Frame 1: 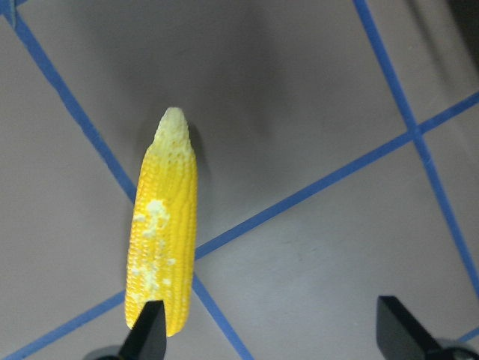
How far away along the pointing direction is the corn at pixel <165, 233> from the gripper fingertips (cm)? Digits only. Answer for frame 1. 9.9
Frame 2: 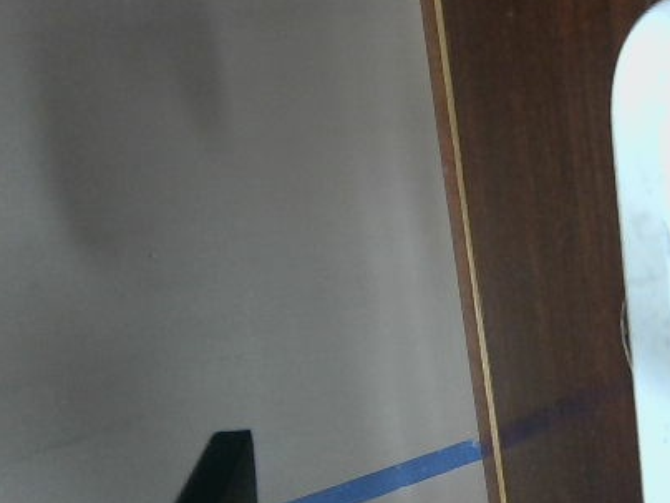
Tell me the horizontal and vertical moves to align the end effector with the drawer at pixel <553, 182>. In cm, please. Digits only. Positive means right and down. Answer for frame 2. (+2.3, -4.7)
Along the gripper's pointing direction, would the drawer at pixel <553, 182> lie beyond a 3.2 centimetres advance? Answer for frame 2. yes
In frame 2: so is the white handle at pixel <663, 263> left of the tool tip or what no
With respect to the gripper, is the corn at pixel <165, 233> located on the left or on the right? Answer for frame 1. left
